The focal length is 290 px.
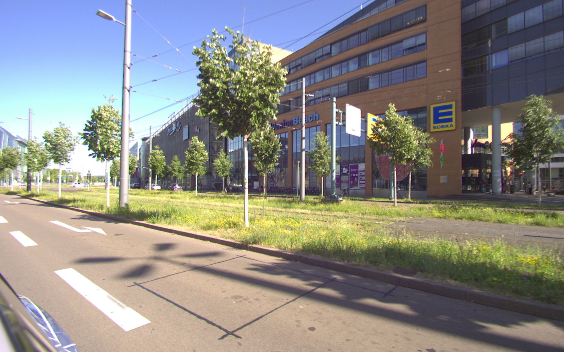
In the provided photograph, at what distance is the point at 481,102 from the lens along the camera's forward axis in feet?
107

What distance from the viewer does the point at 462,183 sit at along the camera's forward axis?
31.4 m

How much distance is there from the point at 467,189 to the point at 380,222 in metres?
29.4

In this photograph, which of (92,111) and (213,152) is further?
(213,152)

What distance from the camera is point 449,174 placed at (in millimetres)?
31903

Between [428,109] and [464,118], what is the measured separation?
23.5 ft

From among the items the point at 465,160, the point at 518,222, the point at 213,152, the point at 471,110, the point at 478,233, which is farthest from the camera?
the point at 213,152

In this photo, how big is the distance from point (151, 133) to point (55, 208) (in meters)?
27.9

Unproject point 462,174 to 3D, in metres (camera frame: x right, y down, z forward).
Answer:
(19.89, -0.09, 31.55)

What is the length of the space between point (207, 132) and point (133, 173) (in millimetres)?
26254

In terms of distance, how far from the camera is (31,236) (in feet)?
27.1

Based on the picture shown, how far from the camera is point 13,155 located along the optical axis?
38.6m

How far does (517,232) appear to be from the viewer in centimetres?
984

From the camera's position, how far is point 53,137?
23.3m

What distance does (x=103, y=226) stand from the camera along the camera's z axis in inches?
396

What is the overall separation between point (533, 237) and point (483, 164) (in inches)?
1196

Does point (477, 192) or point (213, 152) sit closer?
point (477, 192)

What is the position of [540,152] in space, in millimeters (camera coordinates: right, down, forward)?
(20074, -1705, 22347)

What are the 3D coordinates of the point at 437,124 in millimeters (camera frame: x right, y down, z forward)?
(17784, -5479, 32572)

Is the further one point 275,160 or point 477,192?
point 477,192

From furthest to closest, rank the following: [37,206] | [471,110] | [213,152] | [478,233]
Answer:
[213,152] > [471,110] > [37,206] > [478,233]

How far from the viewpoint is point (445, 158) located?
3222 cm

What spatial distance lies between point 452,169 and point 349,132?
53.9 ft
